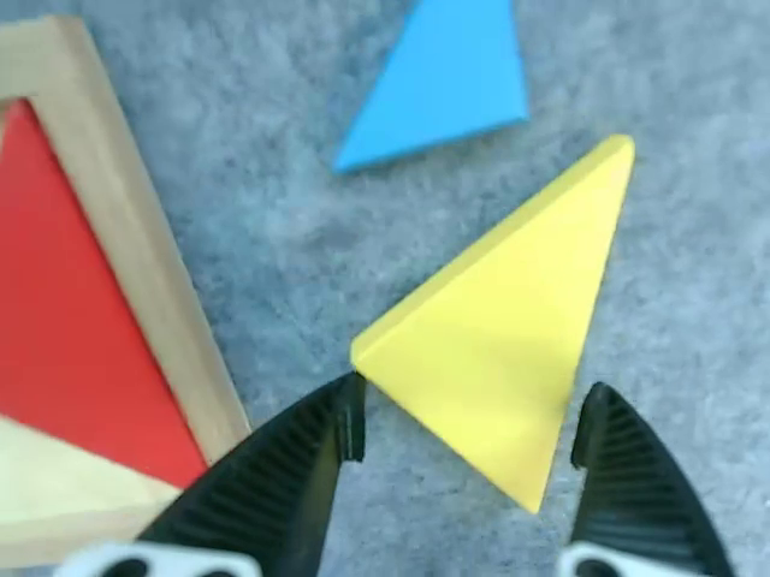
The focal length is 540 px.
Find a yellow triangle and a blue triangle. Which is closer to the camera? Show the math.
Yellow triangle: pixel (505, 319), depth ≈ 10.8 cm
Blue triangle: pixel (448, 78), depth ≈ 8.6 cm
Compare the depths: 8.6 < 10.8
Closer to the camera: blue triangle
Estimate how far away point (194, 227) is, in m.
0.107
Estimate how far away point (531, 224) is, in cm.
9.9
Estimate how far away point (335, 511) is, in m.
0.148
